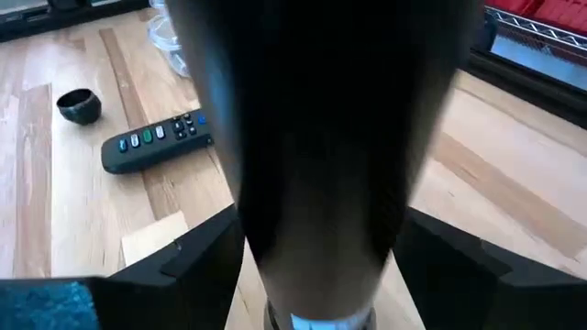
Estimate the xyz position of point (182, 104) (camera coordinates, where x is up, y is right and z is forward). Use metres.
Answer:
(0.063, -0.113, 0.309)

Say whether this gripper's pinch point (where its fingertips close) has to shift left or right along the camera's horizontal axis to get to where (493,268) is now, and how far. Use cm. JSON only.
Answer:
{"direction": "right", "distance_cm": 3.1}

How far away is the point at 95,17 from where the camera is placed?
0.49 meters

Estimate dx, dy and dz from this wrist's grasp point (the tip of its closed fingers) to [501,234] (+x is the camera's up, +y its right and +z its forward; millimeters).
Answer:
(-25, 122, 77)

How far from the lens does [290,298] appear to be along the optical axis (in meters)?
0.09

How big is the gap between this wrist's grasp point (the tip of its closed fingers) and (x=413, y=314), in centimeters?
9.6

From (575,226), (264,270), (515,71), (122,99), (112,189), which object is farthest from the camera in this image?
(122,99)

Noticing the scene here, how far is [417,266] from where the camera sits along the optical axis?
3.37 inches

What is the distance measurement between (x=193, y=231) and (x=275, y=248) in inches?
0.89

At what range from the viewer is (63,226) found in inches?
8.32

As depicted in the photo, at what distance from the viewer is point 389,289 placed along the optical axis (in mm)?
168

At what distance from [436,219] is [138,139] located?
0.745 feet

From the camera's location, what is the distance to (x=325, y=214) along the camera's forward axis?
0.201 feet

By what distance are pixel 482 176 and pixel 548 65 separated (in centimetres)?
150.1

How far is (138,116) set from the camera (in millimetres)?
298

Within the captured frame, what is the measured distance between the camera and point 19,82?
14.44 inches

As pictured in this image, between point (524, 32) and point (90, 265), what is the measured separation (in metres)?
1.31

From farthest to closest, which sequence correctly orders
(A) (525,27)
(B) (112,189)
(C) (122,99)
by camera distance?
(A) (525,27) → (C) (122,99) → (B) (112,189)

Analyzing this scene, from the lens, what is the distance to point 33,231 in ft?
0.69

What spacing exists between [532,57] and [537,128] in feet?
4.69

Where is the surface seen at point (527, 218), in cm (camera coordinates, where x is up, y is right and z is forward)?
(-3.5, 15.5, 19.2)

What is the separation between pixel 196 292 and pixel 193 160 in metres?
0.20

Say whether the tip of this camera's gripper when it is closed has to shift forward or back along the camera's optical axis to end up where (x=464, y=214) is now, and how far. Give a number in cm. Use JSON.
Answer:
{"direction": "forward", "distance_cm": 8.8}

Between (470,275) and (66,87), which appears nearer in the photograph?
(470,275)

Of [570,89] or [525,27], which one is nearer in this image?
[570,89]

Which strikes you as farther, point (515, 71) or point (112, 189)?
point (515, 71)

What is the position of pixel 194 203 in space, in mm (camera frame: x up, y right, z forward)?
(-28, -71, 218)
